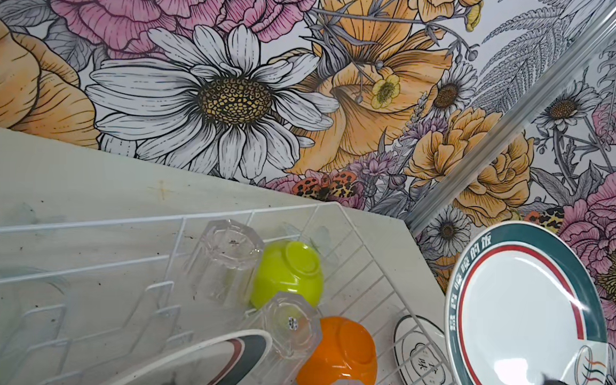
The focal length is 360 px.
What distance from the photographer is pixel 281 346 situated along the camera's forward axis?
0.332 metres

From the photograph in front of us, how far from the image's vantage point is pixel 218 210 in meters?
0.573

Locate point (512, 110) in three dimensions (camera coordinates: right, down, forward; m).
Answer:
(0.461, -0.174, 0.753)

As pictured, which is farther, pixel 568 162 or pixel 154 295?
pixel 568 162

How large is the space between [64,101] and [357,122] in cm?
42.1

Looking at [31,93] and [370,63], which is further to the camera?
[370,63]

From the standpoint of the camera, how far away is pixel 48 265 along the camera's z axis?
399 mm

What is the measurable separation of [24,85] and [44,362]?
30.3 cm

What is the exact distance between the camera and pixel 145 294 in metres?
0.429

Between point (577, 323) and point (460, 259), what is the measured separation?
16.2 cm

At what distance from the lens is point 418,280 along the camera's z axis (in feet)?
2.466

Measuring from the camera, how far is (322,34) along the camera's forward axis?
1.731 ft

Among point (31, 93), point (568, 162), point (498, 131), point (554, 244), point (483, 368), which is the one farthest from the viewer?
point (498, 131)

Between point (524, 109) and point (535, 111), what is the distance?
0.076ft

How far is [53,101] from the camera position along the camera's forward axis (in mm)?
498

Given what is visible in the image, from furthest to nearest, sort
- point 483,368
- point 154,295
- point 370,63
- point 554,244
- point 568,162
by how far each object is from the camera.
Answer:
1. point 568,162
2. point 370,63
3. point 154,295
4. point 554,244
5. point 483,368

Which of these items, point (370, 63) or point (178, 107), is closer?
point (178, 107)

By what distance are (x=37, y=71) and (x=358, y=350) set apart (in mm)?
480

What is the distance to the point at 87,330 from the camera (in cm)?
37.6

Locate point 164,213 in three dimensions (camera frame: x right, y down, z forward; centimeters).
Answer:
(-18.7, 2.7, 51.7)

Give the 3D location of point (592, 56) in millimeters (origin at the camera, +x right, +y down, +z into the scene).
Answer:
(584, -262, 662)

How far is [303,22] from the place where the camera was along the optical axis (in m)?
0.510

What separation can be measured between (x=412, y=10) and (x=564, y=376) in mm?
495
